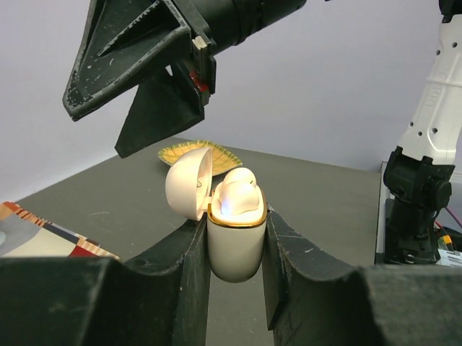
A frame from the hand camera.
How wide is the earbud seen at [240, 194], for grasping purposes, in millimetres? Around 14 millimetres.
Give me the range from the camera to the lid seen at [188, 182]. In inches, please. Around 4 inches.
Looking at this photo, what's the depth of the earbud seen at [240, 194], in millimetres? Around 103 millimetres.
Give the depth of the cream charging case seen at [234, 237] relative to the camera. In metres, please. Around 0.10 metres.
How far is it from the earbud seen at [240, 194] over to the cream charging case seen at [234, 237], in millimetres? Around 15 millimetres.
